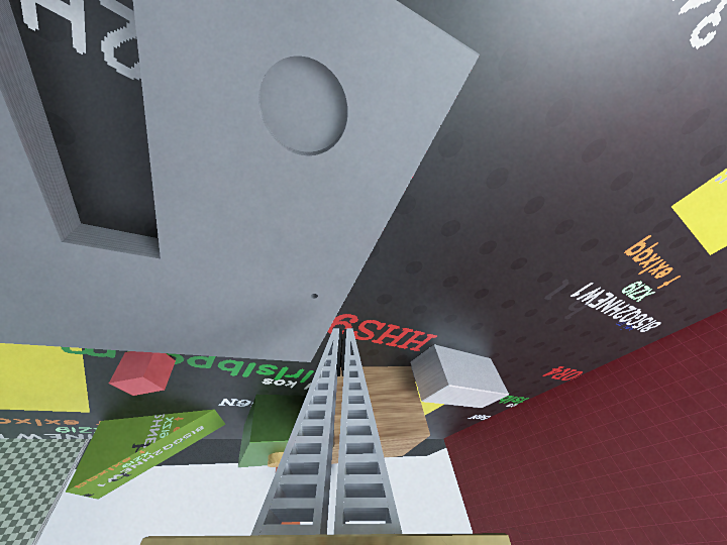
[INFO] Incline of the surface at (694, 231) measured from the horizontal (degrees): 0
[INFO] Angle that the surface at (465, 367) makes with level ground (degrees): 90
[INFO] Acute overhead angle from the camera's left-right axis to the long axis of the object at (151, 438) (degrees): 7
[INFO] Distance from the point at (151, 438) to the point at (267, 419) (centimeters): 11.1
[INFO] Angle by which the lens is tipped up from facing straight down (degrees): 46
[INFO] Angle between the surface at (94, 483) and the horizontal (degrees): 28
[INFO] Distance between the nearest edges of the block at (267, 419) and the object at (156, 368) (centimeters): 9.0
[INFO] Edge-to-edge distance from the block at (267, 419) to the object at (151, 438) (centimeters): 2.0
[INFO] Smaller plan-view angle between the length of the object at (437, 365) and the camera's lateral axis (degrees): 33
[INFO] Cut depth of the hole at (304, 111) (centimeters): 0.4
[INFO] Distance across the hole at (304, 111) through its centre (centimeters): 2.9
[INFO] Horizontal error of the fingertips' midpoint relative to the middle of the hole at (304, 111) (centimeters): 9.6
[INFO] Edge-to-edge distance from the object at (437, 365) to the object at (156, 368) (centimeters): 20.1
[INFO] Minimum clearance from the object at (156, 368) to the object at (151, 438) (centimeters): 9.9
